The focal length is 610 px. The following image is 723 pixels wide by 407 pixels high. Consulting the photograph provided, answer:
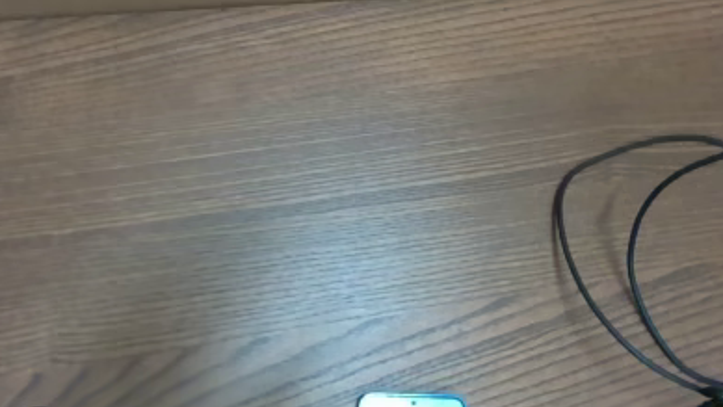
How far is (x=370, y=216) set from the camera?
1.482ft

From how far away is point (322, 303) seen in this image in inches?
16.83

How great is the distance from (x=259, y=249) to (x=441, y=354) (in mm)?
151

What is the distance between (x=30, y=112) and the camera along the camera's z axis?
16.83 inches

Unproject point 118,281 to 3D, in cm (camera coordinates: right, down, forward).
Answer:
(-16.6, 5.3, 40.7)

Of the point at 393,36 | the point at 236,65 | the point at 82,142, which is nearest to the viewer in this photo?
the point at 82,142

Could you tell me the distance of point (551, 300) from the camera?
459mm

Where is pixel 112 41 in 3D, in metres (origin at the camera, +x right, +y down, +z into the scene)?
(-0.186, -0.120, 0.453)

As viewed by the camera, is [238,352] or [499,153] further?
[499,153]

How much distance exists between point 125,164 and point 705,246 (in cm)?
46.2

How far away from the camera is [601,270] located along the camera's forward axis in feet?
1.555

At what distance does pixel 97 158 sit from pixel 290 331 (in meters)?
0.184

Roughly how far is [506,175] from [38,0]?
368mm

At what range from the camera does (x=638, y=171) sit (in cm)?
50.5

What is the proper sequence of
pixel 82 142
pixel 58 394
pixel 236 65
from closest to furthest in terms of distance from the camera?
1. pixel 58 394
2. pixel 82 142
3. pixel 236 65

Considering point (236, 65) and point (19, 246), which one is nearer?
point (19, 246)

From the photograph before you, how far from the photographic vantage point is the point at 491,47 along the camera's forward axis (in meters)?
0.513

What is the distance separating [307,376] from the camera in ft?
1.351

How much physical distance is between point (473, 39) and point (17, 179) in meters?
0.365

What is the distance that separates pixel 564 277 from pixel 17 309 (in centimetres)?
39.1

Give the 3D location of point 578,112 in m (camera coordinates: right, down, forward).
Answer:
(0.182, -0.076, 0.510)

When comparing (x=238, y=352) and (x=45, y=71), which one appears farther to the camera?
(x=45, y=71)

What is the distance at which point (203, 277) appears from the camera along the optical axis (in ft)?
1.370
